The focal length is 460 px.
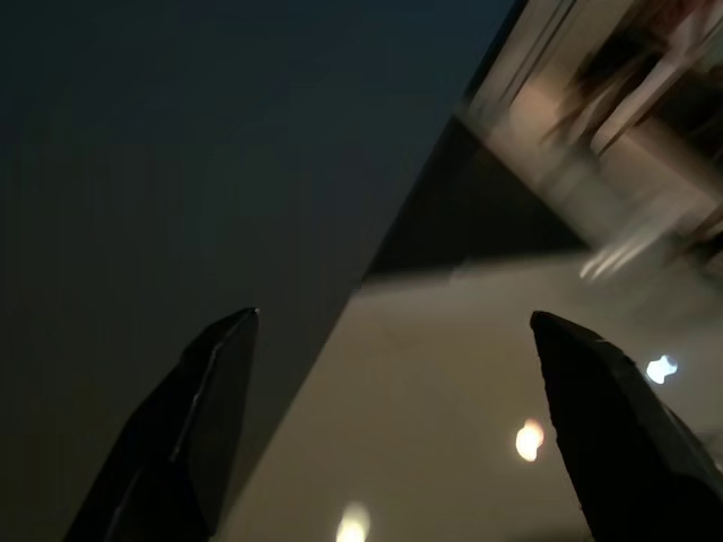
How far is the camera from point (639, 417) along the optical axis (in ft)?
0.236

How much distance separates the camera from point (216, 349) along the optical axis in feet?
0.277

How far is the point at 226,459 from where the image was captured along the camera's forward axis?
83 millimetres

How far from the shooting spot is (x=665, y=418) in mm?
71

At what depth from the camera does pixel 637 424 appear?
0.072 meters

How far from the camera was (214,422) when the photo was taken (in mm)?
79
